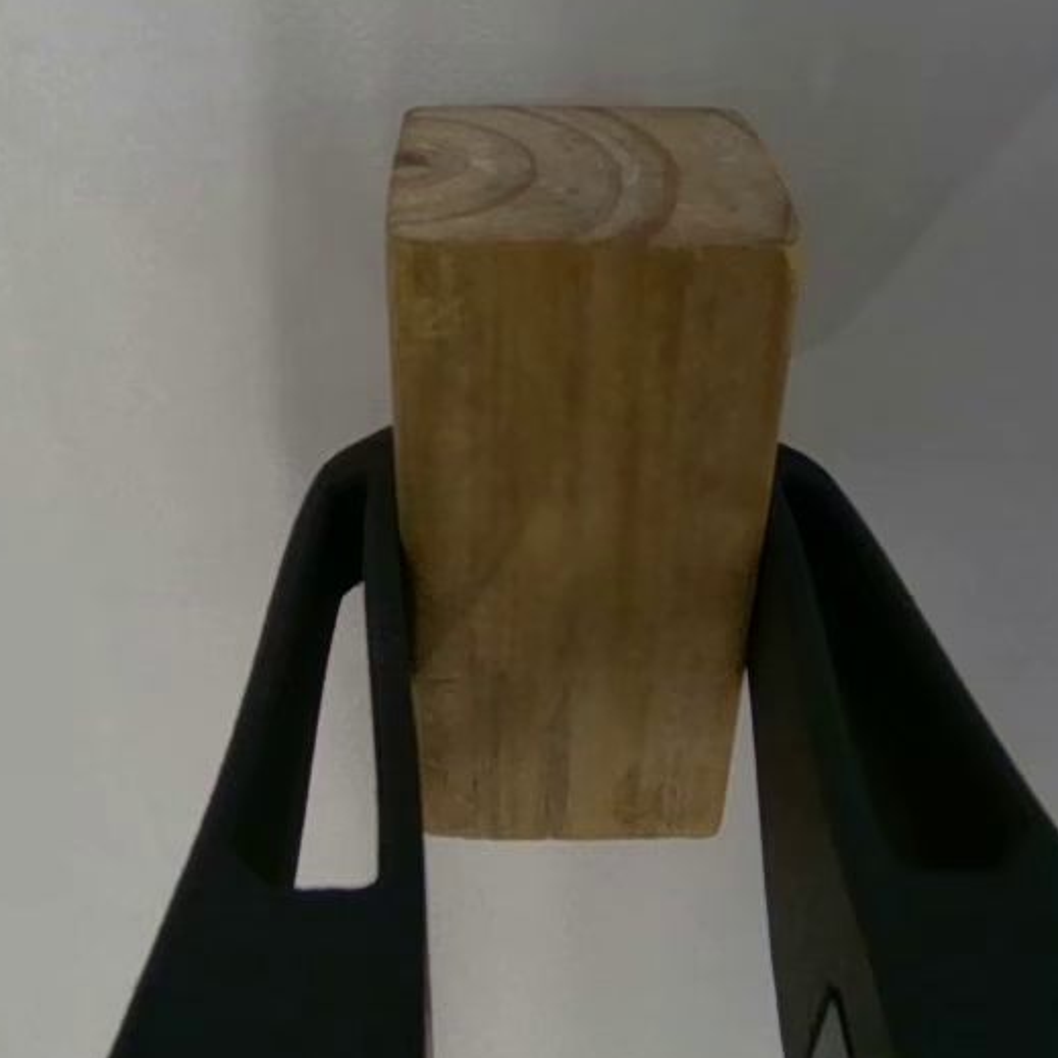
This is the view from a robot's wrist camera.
**Question:** Depth of the light-wood block from the viewer? In cm, please. Roughly is fine. Number only.
**Answer:** 10

**Question:** Before I do anything, I need to know how wide the light-wood block is. In cm, please. Roughly is fine. Number only.
**Answer:** 3

**Question:** How long is the light-wood block in reality? In cm, please. Roughly is fine. Number only.
**Answer:** 7

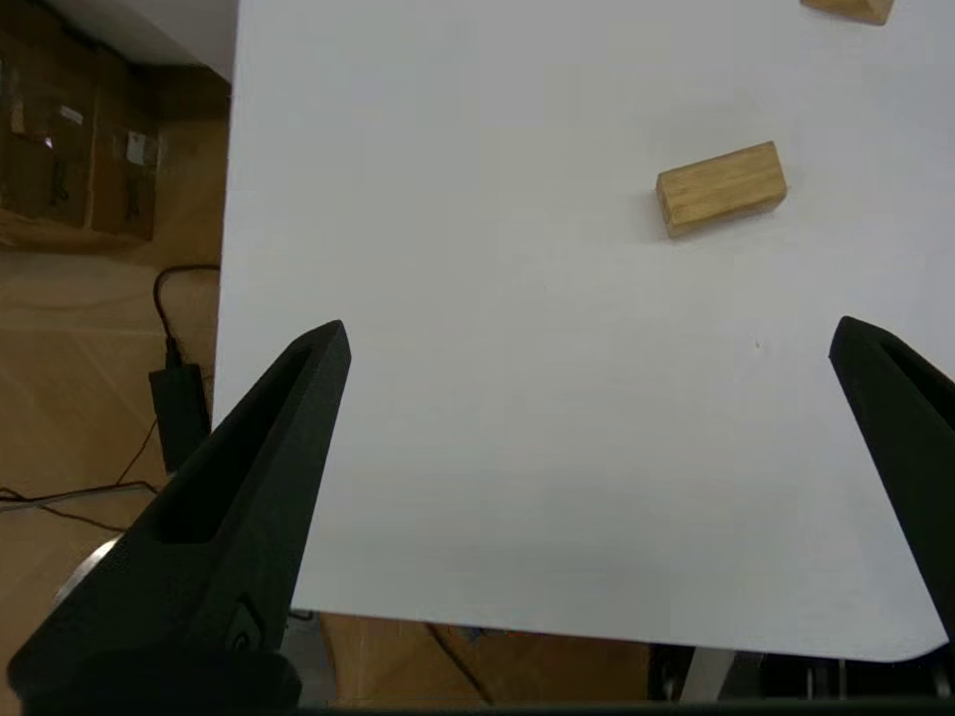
**Question:** Depth of the light-wood arch-notched block from the viewer? In cm, please. Roughly is fine. Number only.
**Answer:** 33

**Question:** Before I do anything, I need to know how wide the light-wood arch-notched block is. In cm, please. Roughly is fine. Number only.
**Answer:** 3

**Question:** How long is the light-wood arch-notched block in reality? In cm, please. Roughly is fine. Number only.
**Answer:** 6

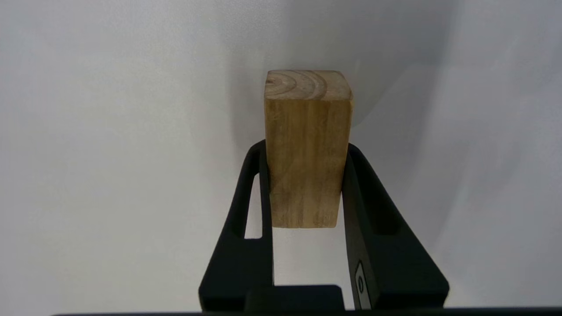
**Question:** Depth of the arched building block from the viewer? In cm, please. Roughly is fine. Number only.
**Answer:** 10

**Question:** Before I do anything, I need to know how wide the arched building block is. In cm, please. Roughly is fine. Number only.
**Answer:** 3

**Question:** How long is the arched building block in reality? In cm, please. Roughly is fine. Number only.
**Answer:** 7

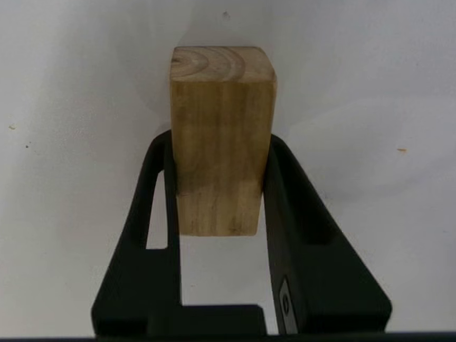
**Question:** Depth of the arched block from the viewer? In cm, please. Roughly is fine. Number only.
**Answer:** 10

**Question:** Before I do anything, I need to know how wide the arched block is. In cm, please. Roughly is fine. Number only.
**Answer:** 3

**Question:** How long is the arched block in reality? In cm, please. Roughly is fine. Number only.
**Answer:** 7

